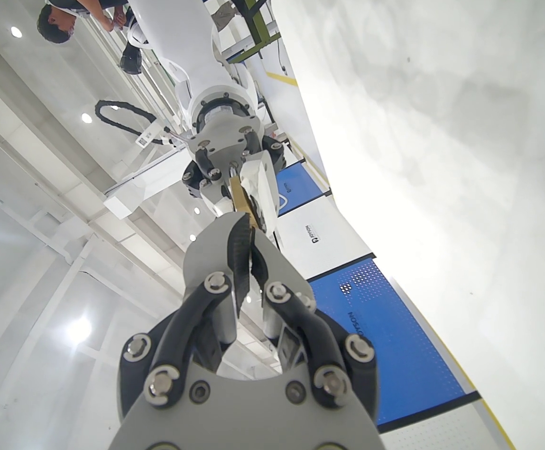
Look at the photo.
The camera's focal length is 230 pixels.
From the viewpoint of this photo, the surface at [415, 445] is 56.2 inches away.
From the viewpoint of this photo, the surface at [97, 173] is 144.2 inches away.
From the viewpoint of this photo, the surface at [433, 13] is 6.3 inches away.
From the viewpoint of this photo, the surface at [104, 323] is 115.2 inches away.
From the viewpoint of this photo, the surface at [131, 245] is 150.2 inches away.
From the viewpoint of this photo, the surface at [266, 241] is 4.7 inches away.
